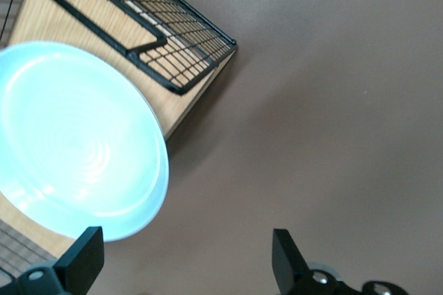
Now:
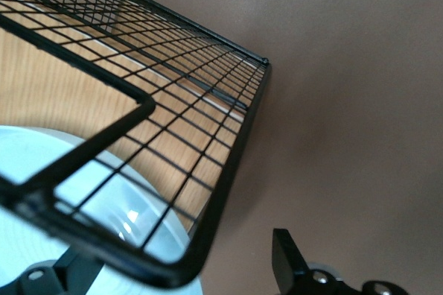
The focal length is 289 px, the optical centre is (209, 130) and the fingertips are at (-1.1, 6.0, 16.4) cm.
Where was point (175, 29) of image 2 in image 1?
[170, 4]
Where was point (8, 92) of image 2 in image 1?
[57, 23]
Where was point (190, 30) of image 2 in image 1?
[182, 7]
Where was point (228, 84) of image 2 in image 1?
[204, 47]
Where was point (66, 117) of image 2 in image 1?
[96, 47]
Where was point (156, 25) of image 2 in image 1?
out of view
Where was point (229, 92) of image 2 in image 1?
[204, 51]
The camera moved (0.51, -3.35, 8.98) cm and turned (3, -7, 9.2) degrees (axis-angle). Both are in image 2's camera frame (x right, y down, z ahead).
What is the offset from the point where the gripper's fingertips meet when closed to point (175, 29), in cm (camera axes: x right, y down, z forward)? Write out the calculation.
In image 1: (170, 4)
Lens distortion: small
With the camera's turn undone = (170, 4) rotated by (-3, 7, -9.2) degrees = (188, 28)
Parallax in x = 188 − 175 = 13 px
Pixels from centre = 188 − 209 = -21 px
Depth = (focal length × move right − pixels from centre × move ahead) ÷ parallax = (289 × 0.51 − (-21) × 8.98) ÷ 13 = (147.39 − (-188.58)) ÷ 13 = 335.97 ÷ 13 = 25.8 cm
Right of the camera = (x − centre x) × depth ÷ focal length = (175 − 209) × 25.8 ÷ 289 = -3.0 cm
Down from the camera = (y − centre y) × depth ÷ focal length = (29 − 130) × 25.8 ÷ 289 = -9.0 cm
Offset = (right, down, depth) − fingertips = (-3.0, -9.0, 25.8) − (-1.1, 6.0, 16.4) = (-1.9, -15.0, 9.4) cm
Between the fingers? no
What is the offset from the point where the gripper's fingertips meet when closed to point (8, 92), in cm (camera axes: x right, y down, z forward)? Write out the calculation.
In image 1: (57, 23)
Lens distortion: small
With the camera's turn undone = (57, 23) rotated by (-3, 7, -9.2) degrees = (89, 66)
Parallax in x = 89 − 8 = 81 px
Pixels from centre = 89 − 209 = -120 px
Depth = (focal length × move right − pixels from centre × move ahead) ÷ parallax = (289 × 0.51 − (-120) × 8.98) ÷ 81 = (147.39 − (-1077.6)) ÷ 81 = 1224.99 ÷ 81 = 15.1 cm
Right of the camera = (x − centre x) × depth ÷ focal length = (8 − 209) × 15.1 ÷ 289 = -10.5 cm
Down from the camera = (y − centre y) × depth ÷ focal length = (92 − 130) × 15.1 ÷ 289 = -2.0 cm
Offset = (right, down, depth) − fingertips = (-10.5, -2.0, 15.1) − (-1.1, 6.0, 16.4) = (-9.4, -8.0, -1.3) cm
Between the fingers? no
